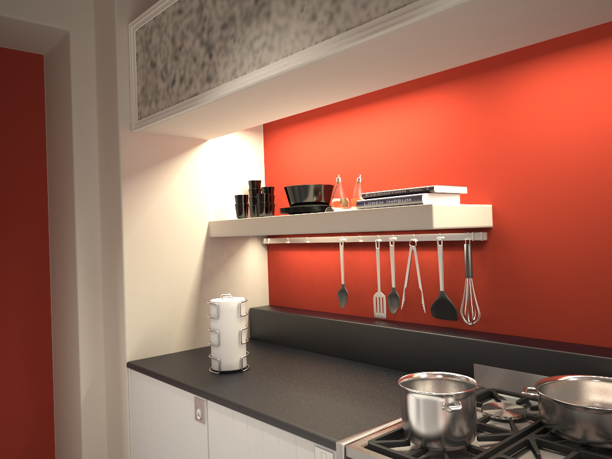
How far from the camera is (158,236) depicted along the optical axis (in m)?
2.54

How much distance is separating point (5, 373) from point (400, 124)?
91.3 inches

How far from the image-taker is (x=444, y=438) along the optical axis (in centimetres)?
129

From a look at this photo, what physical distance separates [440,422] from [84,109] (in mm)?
2193

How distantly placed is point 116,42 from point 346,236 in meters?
1.39

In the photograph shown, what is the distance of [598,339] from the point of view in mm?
1689

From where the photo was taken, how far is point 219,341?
7.01 ft

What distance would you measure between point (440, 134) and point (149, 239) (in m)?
1.41

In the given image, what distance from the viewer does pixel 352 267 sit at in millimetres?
2487

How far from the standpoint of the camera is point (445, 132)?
210 centimetres

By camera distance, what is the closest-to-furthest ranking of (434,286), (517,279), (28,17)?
(517,279) → (434,286) → (28,17)

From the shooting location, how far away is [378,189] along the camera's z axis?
2.36 meters

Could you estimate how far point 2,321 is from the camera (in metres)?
2.71

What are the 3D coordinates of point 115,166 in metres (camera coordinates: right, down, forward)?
(-0.89, -0.28, 2.48)

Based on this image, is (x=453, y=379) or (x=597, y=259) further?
(x=597, y=259)

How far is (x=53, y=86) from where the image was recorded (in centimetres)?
277

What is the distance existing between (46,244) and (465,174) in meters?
2.20

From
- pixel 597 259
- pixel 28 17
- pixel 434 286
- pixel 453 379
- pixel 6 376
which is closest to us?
pixel 453 379

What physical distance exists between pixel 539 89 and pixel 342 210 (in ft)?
2.75

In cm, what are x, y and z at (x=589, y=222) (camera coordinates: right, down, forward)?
(91, -1, 170)

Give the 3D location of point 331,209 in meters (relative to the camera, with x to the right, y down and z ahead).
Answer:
(0.11, -0.07, 2.28)

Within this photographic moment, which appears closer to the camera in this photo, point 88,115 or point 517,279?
point 517,279

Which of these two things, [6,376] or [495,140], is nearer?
[495,140]
